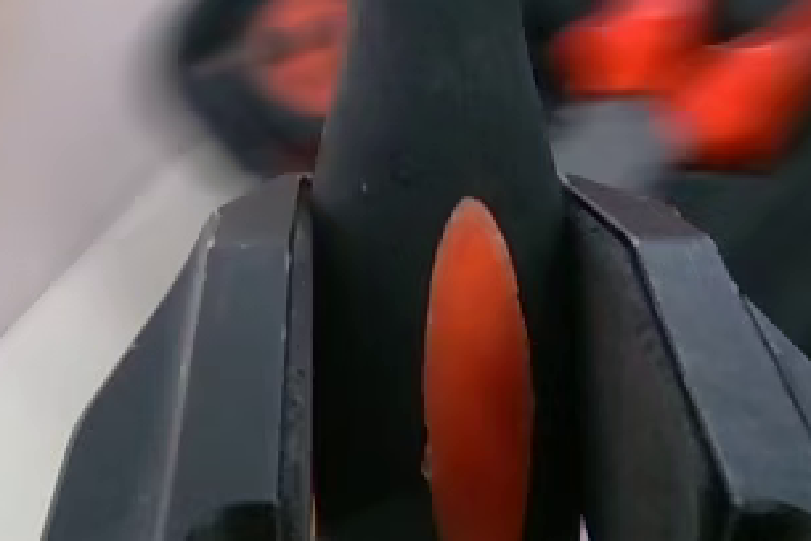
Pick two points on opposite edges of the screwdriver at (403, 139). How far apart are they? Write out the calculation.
Real size: about 1.8 cm
Edge pixels: (322, 139), (547, 139)
Size in pixels = 547 - 322 = 225 px
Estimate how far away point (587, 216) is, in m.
0.083
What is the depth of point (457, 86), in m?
0.084
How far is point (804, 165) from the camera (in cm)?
18.9
